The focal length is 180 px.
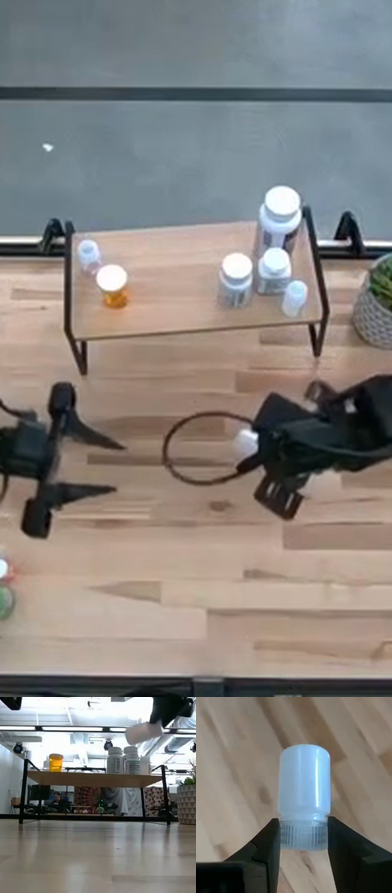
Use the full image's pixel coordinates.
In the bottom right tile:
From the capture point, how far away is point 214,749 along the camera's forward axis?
30.0 cm

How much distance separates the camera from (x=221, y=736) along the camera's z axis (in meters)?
0.302

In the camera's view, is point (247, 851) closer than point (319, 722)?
Yes

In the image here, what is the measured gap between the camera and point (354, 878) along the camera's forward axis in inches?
2.48

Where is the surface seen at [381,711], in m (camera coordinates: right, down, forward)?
(0.144, -0.138, 0.294)

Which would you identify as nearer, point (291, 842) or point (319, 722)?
point (291, 842)

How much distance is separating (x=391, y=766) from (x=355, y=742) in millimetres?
69

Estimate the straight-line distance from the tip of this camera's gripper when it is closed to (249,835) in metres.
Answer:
0.196

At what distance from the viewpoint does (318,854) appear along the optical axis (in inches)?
10.92

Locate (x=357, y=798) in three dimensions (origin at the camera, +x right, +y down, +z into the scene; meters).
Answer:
(0.101, 0.006, 0.283)

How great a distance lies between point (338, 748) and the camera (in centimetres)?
29.2

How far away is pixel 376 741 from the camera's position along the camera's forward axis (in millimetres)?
290

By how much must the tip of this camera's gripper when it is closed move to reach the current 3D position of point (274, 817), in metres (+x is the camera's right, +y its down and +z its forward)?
(-0.037, 0.018, 0.175)

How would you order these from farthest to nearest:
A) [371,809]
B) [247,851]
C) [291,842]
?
[371,809]
[291,842]
[247,851]

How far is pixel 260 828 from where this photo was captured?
0.284m

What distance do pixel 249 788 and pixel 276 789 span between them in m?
0.045

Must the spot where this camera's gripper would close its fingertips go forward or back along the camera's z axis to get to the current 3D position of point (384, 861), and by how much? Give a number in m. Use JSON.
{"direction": "back", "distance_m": 0.061}

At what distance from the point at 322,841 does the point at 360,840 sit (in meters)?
0.028

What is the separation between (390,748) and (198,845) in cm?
35.2

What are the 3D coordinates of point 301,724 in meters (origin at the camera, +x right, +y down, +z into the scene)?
(0.013, -0.120, 0.298)

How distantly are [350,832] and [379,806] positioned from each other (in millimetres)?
225

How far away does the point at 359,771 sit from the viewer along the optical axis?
0.287 meters

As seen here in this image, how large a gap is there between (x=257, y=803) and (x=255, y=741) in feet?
0.346

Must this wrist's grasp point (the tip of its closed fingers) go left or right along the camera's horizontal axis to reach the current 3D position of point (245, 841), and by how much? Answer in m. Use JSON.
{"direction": "left", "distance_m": 0.085}

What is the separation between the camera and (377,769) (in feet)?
0.938

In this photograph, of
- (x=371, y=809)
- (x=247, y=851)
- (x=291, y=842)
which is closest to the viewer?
(x=247, y=851)

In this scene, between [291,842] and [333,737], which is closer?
[291,842]
